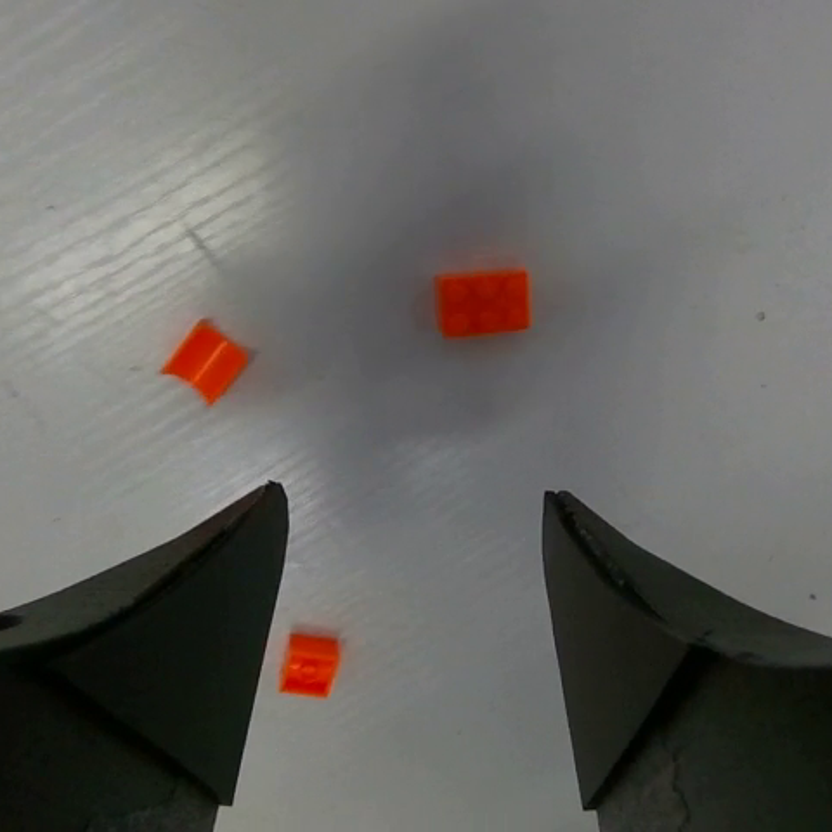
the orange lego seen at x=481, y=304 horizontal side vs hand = Right
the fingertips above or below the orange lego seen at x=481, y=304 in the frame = Below
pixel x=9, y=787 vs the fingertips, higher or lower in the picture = Lower
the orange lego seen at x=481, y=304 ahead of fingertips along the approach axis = 60 millimetres
